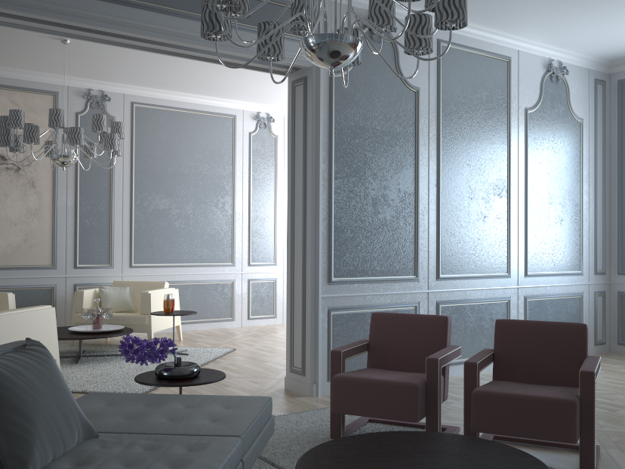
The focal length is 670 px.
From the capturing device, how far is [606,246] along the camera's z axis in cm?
628

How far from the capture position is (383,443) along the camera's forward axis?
2.57 m

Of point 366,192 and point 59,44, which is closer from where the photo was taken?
point 366,192

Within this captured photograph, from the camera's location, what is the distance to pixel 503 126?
18.0 ft

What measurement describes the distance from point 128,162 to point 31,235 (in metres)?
1.28

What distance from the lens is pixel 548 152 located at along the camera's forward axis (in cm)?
581

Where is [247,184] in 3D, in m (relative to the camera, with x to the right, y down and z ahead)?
(-0.79, -0.61, 8.28)

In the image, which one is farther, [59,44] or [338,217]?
[59,44]

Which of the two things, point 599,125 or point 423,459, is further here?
point 599,125

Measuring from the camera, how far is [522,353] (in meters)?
3.32

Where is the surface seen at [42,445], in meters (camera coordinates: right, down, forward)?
(-0.75, 0.59, 1.90)

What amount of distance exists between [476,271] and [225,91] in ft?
12.5

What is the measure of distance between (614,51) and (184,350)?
474cm

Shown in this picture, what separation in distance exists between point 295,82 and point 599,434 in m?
2.89

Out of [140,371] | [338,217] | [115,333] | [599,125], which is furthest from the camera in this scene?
[599,125]

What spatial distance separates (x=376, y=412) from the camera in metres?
3.18

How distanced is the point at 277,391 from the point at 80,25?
8.52 ft

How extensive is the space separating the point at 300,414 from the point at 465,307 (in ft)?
6.18

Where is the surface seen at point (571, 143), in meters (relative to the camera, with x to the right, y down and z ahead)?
(2.34, -0.82, 5.99)

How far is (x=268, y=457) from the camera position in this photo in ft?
10.3

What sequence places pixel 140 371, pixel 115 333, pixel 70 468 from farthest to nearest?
pixel 115 333, pixel 140 371, pixel 70 468

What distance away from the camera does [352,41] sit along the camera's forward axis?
2382 mm

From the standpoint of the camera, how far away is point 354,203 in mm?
4631
